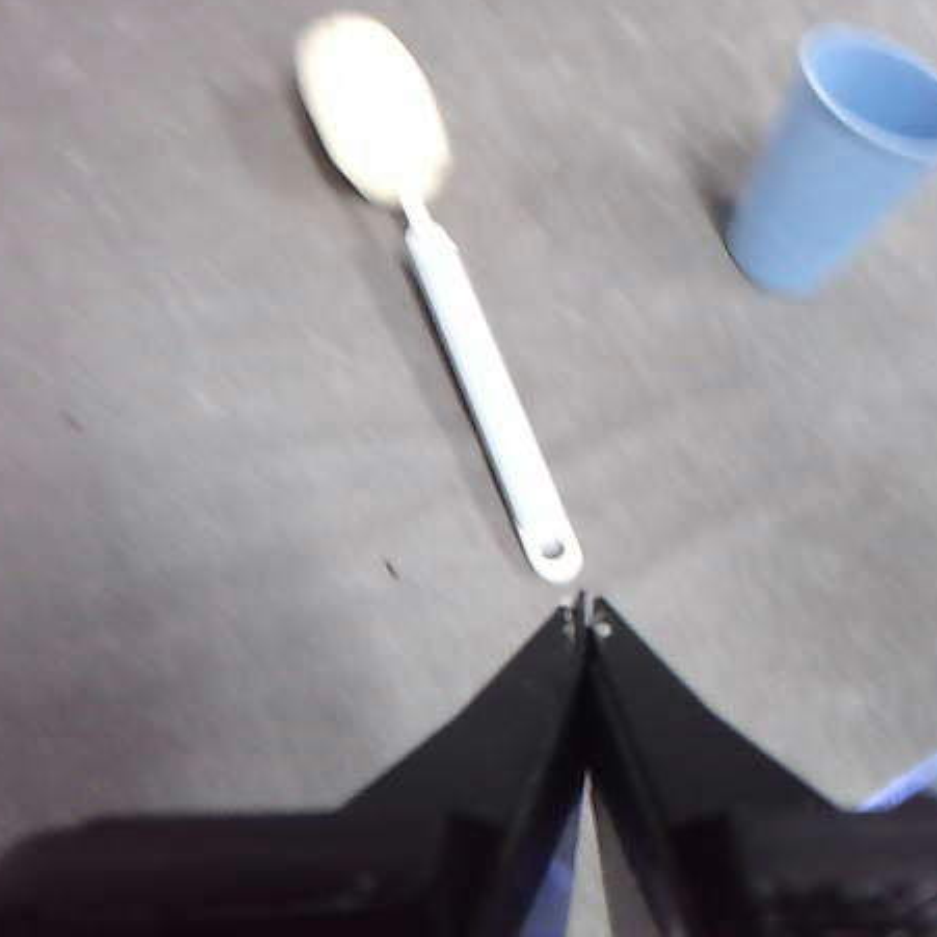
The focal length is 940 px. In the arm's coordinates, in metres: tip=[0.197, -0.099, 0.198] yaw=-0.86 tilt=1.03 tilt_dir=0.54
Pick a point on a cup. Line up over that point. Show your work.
Cup: at (844, 158)
Spot straight below the gripper: (414, 913)
Gap right in the image ≈ 0.154 m
Gap up in the image ≈ 0.304 m
Image right, in the arm's axes = (cos(yaw), sin(yaw)) = (cos(-0.86), sin(-0.86)) = (0.652, -0.758)
Image up, in the arm's axes = (-sin(yaw), cos(yaw)) = (0.758, 0.652)
Move = gap right × image right + gap up × image up = 0.154 × (0.652, -0.758) + 0.304 × (0.758, 0.652) = (0.331, 0.081) m
Target = tip + move = (0.197, -0.099) + (0.331, 0.081) = (0.528, -0.018) m
Length of the move = √(0.331² + 0.081²) = 0.341 m
Lined up already (within 0.02 m)? 0.341 ≥ 0.02, so no
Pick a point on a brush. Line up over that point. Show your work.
Brush: at (449, 293)
Spot straight below the gripper: (414, 913)
Gap right in the image ≈ -0.013 m (as if seen from straight overhead; perspective puts the point's pixel right of the landing spot)
Gap up in the image ≈ 0.227 m
Image right, in the arm's axes = (cos(yaw), sin(yaw)) = (cos(-0.86), sin(-0.86)) = (0.652, -0.758)
Image up, in the arm's axes = (-sin(yaw), cos(yaw)) = (0.758, 0.652)
Move = gap right × image right + gap up × image up = -0.013 × (0.652, -0.758) + 0.227 × (0.758, 0.652) = (0.164, 0.158) m
Target = tip + move = (0.197, -0.099) + (0.164, 0.158) = (0.361, 0.059) m
Length of the move = √(0.164² + 0.158²) = 0.228 m
Lined up already (within 0.02 m)? 0.228 ≥ 0.02, so no
